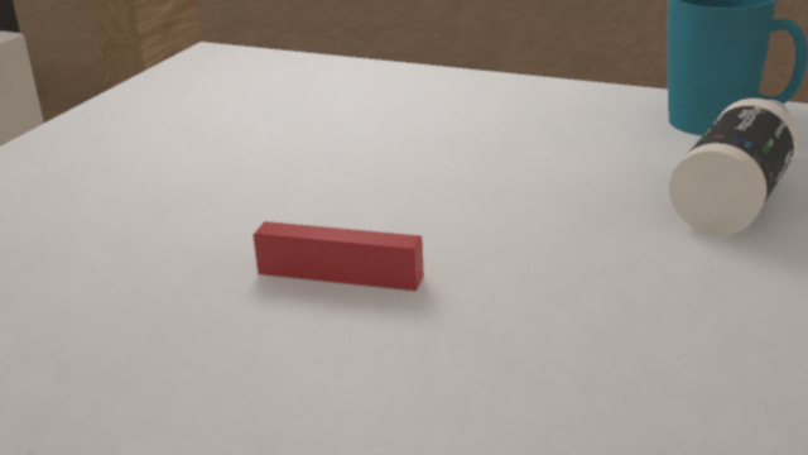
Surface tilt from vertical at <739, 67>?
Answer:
4 deg
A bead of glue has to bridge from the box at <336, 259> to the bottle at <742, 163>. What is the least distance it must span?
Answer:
19.4 centimeters
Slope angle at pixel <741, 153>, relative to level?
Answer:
24 deg
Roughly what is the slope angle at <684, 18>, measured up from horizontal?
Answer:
88 deg
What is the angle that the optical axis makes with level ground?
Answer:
28 deg
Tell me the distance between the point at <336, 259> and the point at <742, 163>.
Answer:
29.3 centimeters
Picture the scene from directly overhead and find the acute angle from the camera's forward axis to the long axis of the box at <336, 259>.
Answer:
73 deg
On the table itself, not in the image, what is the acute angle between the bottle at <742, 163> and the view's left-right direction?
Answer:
58 deg
